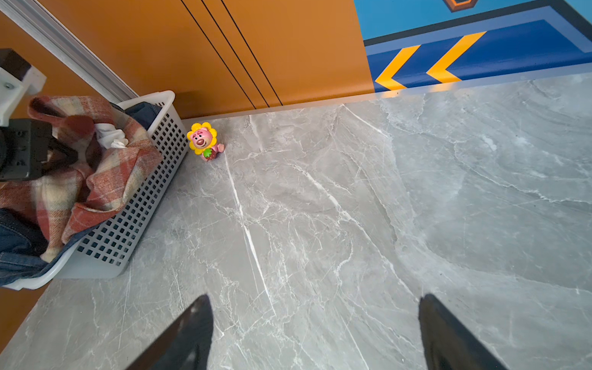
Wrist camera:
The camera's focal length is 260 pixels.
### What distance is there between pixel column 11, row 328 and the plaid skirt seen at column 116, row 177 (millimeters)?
My estimate is 394 millimeters.

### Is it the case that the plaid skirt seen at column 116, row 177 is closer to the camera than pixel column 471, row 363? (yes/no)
No.

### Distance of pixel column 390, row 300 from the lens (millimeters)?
It's 263 millimeters away.

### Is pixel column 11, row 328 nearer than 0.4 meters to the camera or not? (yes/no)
No.

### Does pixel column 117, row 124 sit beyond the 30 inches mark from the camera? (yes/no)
No.

